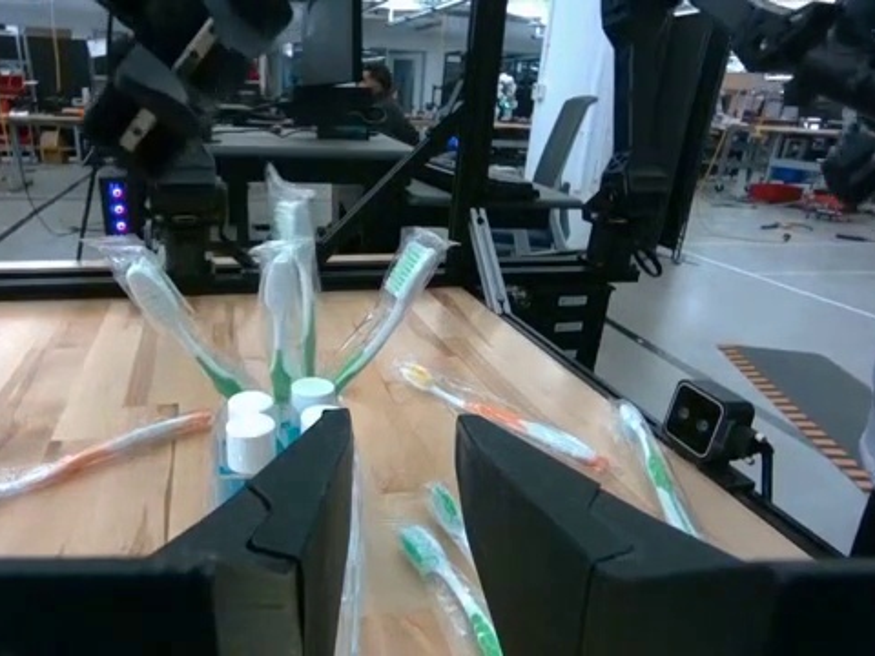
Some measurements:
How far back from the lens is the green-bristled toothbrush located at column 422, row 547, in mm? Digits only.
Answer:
339
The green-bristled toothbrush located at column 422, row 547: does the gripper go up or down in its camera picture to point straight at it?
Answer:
down
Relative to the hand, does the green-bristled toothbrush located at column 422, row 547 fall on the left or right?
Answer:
right
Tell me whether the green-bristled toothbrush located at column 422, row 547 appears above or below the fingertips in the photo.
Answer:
below
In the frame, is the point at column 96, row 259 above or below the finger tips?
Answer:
above
